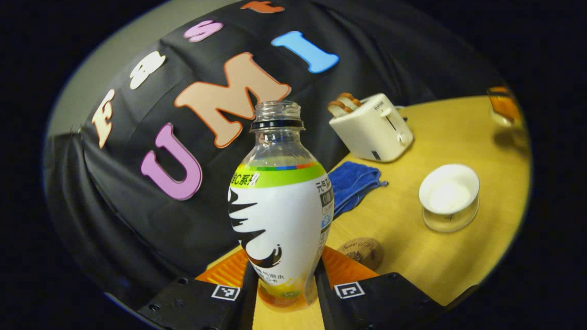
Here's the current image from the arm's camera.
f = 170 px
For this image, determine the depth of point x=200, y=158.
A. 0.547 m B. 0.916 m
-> A.
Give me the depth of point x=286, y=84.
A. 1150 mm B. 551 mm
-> B.
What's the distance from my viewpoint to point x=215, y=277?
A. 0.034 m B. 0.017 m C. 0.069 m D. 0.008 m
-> C.
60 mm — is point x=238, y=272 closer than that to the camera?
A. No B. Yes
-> A.
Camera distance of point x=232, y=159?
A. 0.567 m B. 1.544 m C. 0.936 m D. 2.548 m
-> A.
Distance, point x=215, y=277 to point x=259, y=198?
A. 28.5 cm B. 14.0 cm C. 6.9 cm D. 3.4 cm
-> C.
